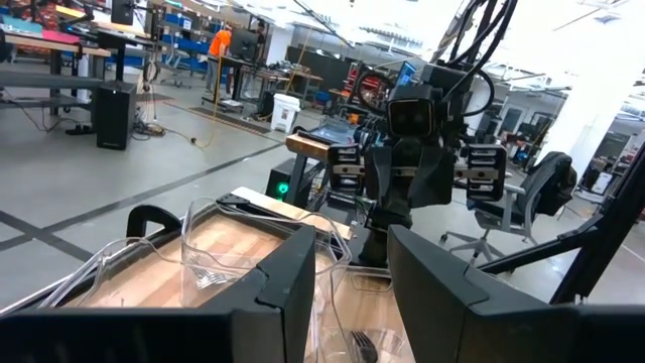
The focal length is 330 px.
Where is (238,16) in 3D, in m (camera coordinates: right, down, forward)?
(-1.470, -2.854, 5.531)

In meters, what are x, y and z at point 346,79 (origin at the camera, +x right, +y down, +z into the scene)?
(0.358, -1.736, 5.402)

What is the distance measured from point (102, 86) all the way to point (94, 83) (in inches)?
12.67

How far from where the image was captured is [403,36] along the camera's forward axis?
5.066 meters

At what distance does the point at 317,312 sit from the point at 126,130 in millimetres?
3297

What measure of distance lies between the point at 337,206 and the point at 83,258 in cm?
177.4

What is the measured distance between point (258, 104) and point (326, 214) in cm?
369.7

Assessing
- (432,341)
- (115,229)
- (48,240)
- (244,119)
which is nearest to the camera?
(432,341)

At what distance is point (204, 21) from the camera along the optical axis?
557.9 cm

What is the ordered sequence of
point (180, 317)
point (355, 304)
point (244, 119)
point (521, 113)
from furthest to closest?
point (244, 119), point (521, 113), point (355, 304), point (180, 317)

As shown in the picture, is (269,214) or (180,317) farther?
(269,214)

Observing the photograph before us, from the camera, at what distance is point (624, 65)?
13.684ft

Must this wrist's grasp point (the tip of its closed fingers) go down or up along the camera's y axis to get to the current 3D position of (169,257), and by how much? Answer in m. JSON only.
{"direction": "down", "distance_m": 0.106}

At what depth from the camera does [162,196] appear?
8.410 ft

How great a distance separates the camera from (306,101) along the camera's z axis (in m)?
5.683

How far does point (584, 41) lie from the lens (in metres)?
4.338

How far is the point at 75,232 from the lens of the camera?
1.880 m

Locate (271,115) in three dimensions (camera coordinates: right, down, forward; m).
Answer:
(-0.945, -1.223, 5.828)

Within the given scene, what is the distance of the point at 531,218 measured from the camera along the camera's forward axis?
2635 millimetres

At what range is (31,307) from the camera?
382mm

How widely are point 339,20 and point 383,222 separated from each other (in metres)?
5.391

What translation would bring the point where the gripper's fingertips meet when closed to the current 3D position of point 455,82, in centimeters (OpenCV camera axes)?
(13.9, -13.5, 26.2)

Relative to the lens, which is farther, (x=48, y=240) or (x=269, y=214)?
(x=48, y=240)

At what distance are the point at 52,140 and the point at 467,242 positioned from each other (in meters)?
3.952

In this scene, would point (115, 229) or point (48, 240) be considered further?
point (115, 229)

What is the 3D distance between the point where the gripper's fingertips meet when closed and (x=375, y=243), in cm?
58.1

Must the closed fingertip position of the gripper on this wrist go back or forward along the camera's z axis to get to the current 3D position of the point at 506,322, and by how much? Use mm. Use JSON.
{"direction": "back", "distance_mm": 61}
